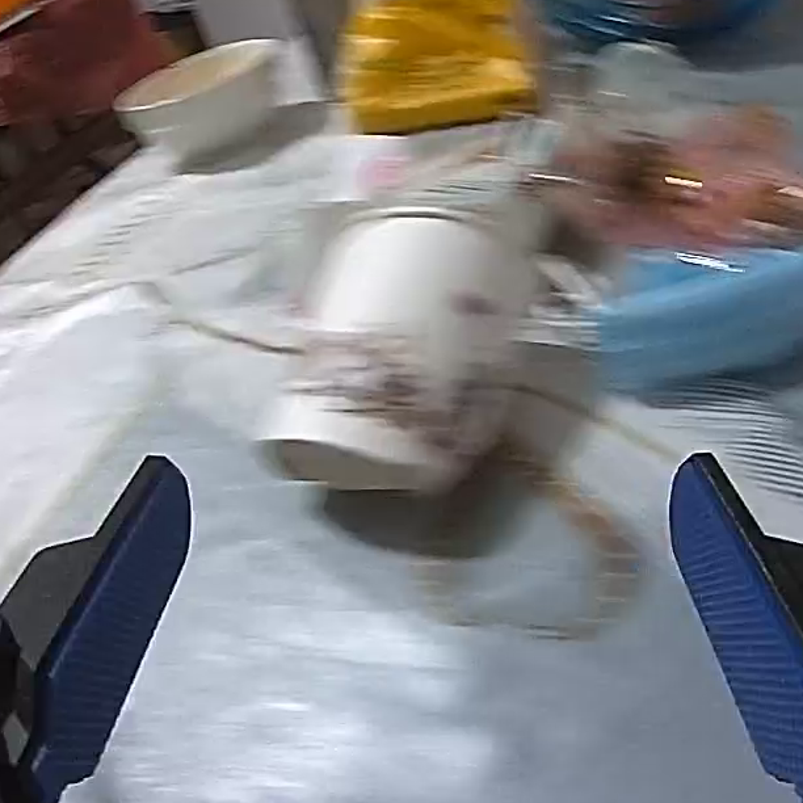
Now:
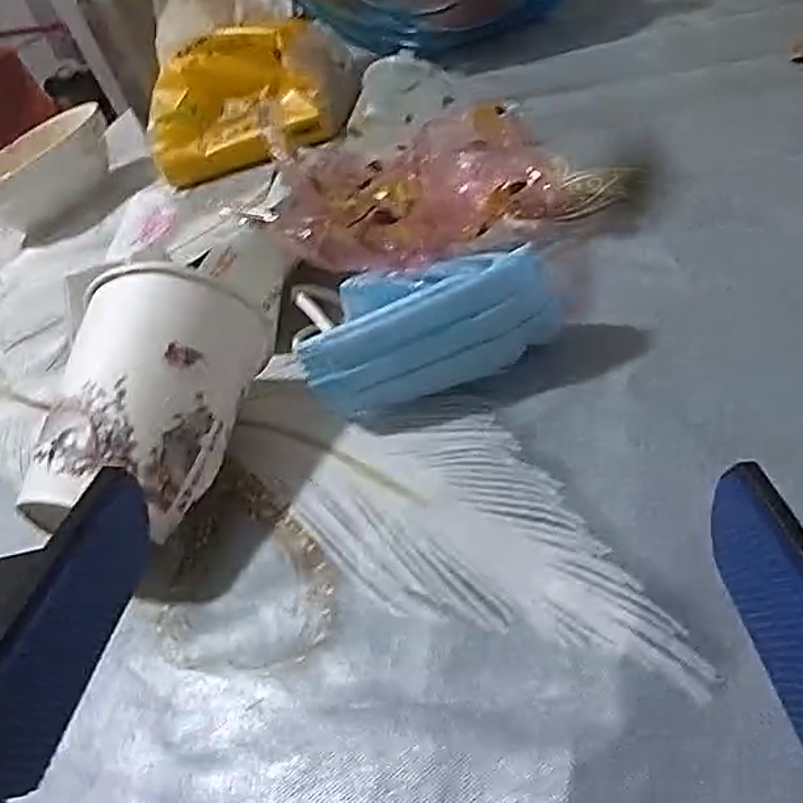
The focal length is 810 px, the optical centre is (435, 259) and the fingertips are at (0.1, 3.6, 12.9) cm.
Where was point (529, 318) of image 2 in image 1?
out of view
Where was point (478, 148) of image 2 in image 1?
[738, 147]
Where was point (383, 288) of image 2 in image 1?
[673, 265]
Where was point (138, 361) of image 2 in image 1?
[426, 305]
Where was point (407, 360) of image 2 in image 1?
[691, 339]
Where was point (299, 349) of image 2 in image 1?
[552, 316]
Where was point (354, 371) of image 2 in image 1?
[643, 344]
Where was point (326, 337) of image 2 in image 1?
[607, 307]
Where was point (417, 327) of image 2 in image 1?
[705, 308]
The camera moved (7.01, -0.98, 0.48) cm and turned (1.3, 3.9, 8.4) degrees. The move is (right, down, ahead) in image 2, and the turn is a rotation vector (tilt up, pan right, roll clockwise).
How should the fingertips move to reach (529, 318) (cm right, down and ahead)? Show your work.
Same point in image 1: out of view, so can't triangulate
Depth by eye ≈ 22.2 cm
Right of the camera = (x - centre x) × depth / focal length = (529 - 435) × 22.2 / 810 = 2.6 cm
Down from the camera = (y - centre y) × depth / focal length = (318 - 259) × 22.2 / 810 = 1.6 cm
Offset = (right, down, depth) - fingertips = (2.6, 1.6, 22.2) - (0.1, 3.6, 12.9) = (2.5, -2.0, 9.3) cm
Is that point where the fingertips would close? no
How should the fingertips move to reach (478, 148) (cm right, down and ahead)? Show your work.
Same point in image 1: (738, 147)
Lens distortion: too large to triangulate
Depth by eye ≈ 26.4 cm
Right of the camera = (x - centre x) × depth / focal length = (478 - 435) × 26.4 / 810 = 1.4 cm
Down from the camera = (y - centre y) × depth / focal length = (148 - 259) × 26.4 / 810 = -3.6 cm
Offset = (right, down, depth) - fingertips = (1.4, -3.6, 26.4) - (0.1, 3.6, 12.9) = (1.3, -7.2, 13.5) cm
Is that point where the fingertips would close? no
